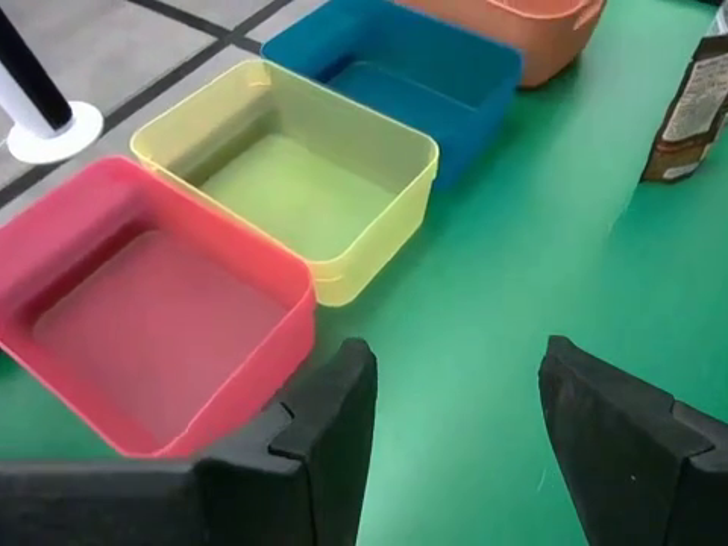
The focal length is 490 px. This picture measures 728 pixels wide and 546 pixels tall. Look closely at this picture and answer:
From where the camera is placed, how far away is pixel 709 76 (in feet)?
0.996

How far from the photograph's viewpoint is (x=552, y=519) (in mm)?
254

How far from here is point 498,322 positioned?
1.059 ft

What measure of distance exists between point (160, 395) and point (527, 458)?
0.736 feet

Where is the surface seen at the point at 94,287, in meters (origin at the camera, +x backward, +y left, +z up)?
(-0.361, 0.187, -0.010)

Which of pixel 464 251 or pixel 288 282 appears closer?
pixel 288 282

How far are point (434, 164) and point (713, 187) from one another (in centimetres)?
24.2

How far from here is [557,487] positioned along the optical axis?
0.863 feet

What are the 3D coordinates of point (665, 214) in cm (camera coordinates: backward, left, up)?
(-36.1, -23.5, 4.6)

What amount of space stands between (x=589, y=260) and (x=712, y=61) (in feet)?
0.490

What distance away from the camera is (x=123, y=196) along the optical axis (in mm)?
359

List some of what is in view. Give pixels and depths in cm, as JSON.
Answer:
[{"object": "yellow bin", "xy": [293, 167], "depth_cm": 41.4}, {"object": "pink bin", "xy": [134, 328], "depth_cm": 34.1}]

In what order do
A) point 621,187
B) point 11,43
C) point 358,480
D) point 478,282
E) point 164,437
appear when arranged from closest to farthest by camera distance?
point 358,480 < point 164,437 < point 478,282 < point 621,187 < point 11,43

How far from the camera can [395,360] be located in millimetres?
315

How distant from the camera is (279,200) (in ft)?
1.299

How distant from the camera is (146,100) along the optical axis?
71.59 inches

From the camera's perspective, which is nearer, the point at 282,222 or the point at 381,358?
the point at 381,358

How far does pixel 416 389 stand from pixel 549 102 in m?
0.305
